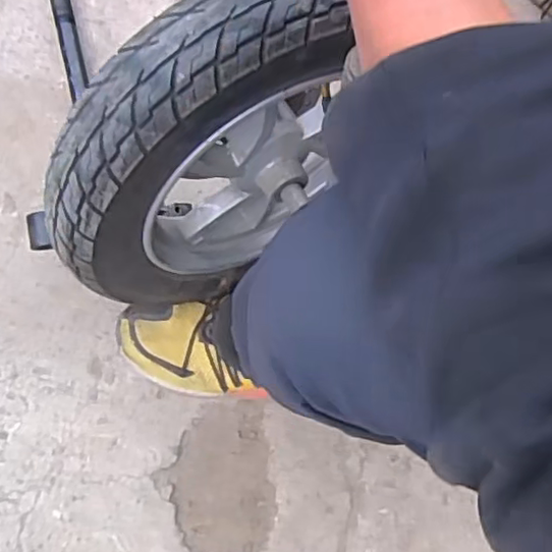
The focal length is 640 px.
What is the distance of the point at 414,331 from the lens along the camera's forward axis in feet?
0.73

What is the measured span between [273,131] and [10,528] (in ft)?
1.66

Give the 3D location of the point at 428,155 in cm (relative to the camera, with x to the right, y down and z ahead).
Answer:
(4.9, -3.9, 20.3)

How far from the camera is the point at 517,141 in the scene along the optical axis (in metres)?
0.20

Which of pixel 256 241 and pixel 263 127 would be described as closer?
pixel 263 127

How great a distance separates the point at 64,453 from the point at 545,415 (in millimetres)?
634

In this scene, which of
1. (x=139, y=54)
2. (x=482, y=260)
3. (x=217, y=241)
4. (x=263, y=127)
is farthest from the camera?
(x=217, y=241)

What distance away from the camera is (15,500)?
0.70 m

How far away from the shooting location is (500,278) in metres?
0.20

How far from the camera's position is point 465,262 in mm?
201

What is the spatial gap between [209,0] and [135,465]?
0.52 m

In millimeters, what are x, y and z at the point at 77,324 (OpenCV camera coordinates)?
(-230, 55, 747)

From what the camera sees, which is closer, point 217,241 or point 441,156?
point 441,156

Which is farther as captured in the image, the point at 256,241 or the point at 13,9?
the point at 13,9

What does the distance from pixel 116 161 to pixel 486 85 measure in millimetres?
273

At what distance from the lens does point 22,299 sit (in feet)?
2.44

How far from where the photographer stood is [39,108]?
30.85 inches

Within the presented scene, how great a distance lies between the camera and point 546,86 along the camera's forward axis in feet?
0.67

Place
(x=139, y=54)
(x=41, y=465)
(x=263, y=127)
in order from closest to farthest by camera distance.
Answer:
(x=139, y=54) → (x=263, y=127) → (x=41, y=465)

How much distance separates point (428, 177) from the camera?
20.4 cm

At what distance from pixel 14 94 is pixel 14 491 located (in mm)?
466

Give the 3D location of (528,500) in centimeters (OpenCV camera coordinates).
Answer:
(7.2, 6.4, 19.1)

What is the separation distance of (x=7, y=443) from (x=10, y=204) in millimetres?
273
